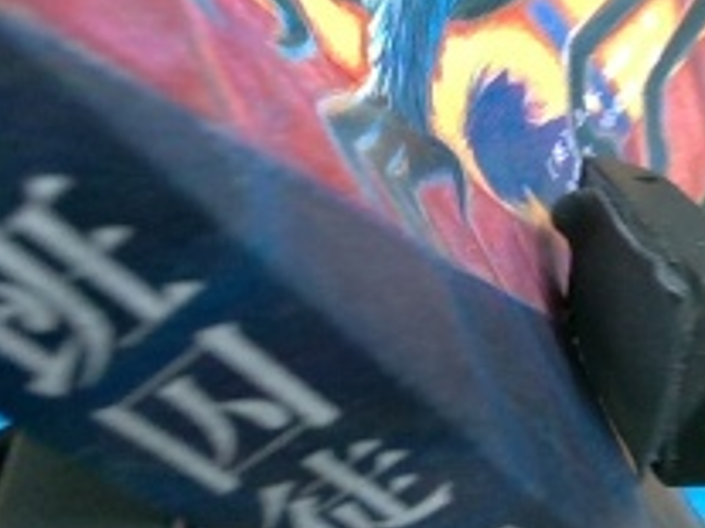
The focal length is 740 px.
- What's the depth of point <240, 502> in this frame? Round it.
- 6 cm
- What's the depth of point <648, 250> in this frame? Round it.
- 8 cm
- What's the depth of point <229, 492> in this frame? Round it.
- 6 cm
- What's the depth of point <686, 294> in this frame? Round it.
- 7 cm
- What's the depth of point <216, 396> in this frame? Round it.
- 6 cm
